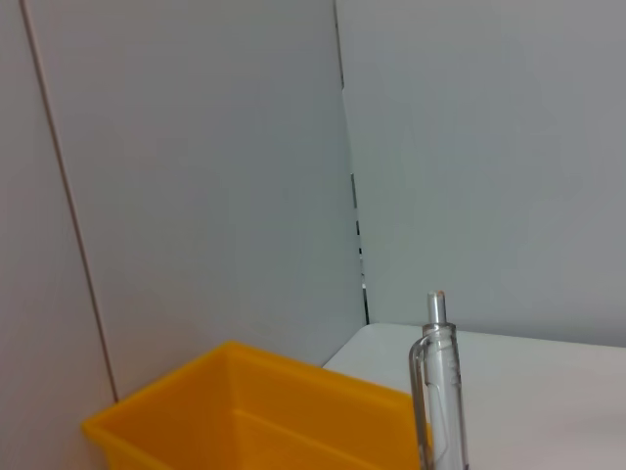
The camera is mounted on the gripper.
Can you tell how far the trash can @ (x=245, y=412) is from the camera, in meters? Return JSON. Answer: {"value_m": 0.501}
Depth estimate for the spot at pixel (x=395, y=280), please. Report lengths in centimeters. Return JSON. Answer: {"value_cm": 77.1}
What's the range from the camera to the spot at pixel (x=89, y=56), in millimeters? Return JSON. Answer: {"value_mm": 403}
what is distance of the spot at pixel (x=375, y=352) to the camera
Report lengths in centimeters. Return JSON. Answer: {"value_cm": 71.7}
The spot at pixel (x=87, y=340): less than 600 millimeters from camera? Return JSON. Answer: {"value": true}
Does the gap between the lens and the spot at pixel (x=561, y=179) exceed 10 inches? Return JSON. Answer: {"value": true}
